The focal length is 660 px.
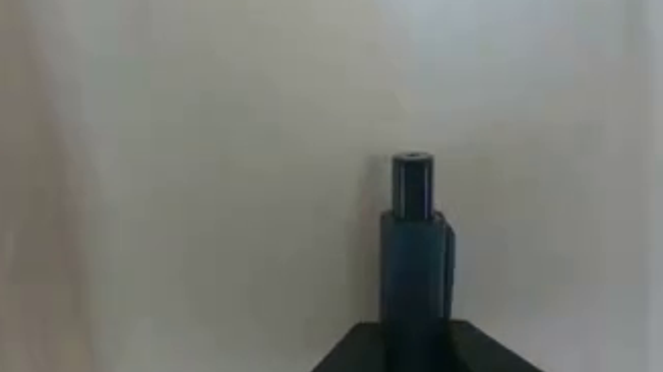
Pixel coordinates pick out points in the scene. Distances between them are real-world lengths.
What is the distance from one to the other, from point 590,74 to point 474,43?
21mm

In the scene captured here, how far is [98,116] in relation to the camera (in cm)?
9.9

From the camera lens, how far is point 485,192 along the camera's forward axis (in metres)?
0.110

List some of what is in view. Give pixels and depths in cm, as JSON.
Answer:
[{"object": "dark pen", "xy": [411, 238], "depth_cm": 9.6}]

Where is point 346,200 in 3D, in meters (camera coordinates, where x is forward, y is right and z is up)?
(0.107, 0.003, -0.002)

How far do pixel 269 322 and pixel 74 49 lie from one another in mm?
52

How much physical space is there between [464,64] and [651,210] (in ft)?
0.144

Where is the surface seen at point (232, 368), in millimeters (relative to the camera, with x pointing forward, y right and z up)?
(111, -17, -31)

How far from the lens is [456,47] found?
0.343 ft

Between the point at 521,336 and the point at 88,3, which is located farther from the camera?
the point at 521,336

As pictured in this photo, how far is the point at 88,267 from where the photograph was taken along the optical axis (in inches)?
4.08

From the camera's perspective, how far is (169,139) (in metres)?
0.101

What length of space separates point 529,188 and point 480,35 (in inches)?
1.05

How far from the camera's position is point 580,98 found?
0.109 m

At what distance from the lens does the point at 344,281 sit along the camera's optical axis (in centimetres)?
11.0

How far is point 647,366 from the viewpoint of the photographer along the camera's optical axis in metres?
0.122
